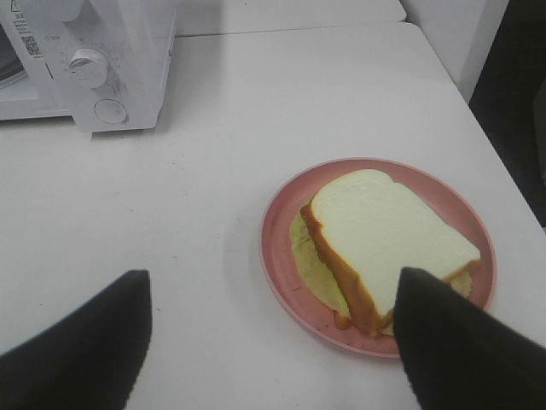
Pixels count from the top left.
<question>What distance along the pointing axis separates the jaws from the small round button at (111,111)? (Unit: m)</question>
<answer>0.401 metres</answer>
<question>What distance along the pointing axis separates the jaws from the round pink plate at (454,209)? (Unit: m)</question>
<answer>0.276 metres</answer>
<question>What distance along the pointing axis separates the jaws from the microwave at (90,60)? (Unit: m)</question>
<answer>0.351 metres</answer>
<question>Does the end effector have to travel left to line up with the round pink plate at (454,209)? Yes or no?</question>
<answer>no</answer>
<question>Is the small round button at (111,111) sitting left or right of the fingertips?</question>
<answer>left</answer>
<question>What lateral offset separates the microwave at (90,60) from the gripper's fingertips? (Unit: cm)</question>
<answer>left: 17.6 centimetres</answer>
